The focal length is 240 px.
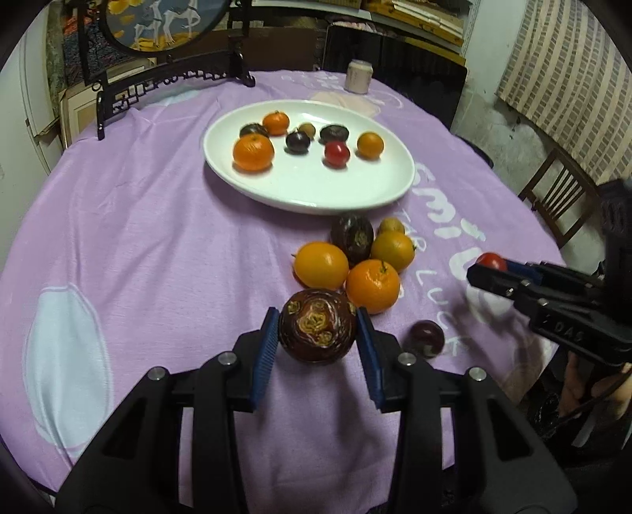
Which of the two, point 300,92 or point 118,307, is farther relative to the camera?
point 300,92

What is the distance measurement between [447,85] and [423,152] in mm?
1345

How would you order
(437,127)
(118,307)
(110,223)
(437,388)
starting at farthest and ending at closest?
1. (437,127)
2. (110,223)
3. (118,307)
4. (437,388)

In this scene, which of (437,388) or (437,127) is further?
(437,127)

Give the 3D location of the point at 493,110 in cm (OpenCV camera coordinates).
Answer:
(115.0, -90.9, 105.7)

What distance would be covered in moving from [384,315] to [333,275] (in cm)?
5.5

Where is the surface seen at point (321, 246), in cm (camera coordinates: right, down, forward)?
(0.4, -0.3, 17.6)

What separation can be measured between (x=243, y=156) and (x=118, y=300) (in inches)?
7.15

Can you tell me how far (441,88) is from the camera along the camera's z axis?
44.73 inches

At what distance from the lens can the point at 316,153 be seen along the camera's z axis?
292mm

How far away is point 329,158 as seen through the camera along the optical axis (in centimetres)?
26.9

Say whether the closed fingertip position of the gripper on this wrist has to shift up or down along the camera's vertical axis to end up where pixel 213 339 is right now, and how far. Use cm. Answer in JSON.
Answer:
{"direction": "down", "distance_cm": 2.5}

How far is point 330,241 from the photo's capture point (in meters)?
0.194

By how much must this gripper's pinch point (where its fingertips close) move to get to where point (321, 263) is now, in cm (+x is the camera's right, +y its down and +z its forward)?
(0.4, -2.6, 3.6)

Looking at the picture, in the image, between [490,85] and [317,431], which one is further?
[490,85]

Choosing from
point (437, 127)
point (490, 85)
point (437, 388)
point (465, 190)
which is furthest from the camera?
point (490, 85)

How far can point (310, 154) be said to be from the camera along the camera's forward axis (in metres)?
0.289

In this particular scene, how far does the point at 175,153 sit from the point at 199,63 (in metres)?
0.352

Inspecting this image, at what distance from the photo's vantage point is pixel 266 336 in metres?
0.096

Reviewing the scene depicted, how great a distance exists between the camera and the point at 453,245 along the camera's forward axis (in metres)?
0.240

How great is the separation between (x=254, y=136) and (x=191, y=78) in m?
0.416

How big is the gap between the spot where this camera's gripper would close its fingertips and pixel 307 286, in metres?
0.054

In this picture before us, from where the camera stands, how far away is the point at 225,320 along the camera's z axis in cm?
15.8

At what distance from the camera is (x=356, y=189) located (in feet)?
0.853

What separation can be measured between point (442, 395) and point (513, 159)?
1.658 m

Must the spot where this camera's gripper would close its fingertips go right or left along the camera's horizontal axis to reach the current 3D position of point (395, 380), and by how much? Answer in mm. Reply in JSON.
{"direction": "right", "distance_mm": 27}

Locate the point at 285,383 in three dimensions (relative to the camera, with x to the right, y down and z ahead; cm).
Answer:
(-1.9, 8.4, 13.8)
